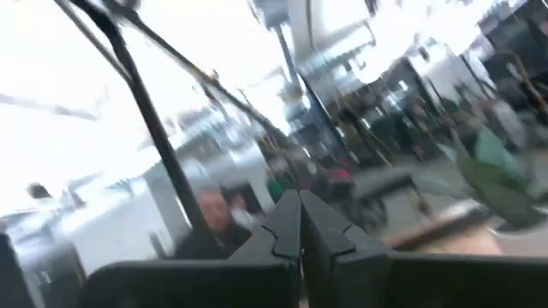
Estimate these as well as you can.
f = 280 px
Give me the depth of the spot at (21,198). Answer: Maybe 3.33 m.
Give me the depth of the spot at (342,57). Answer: Maybe 4.48 m.
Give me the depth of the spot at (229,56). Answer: Maybe 3.75 m.
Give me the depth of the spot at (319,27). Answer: Maybe 4.06 m.
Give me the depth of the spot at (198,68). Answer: Maybe 3.67 m.
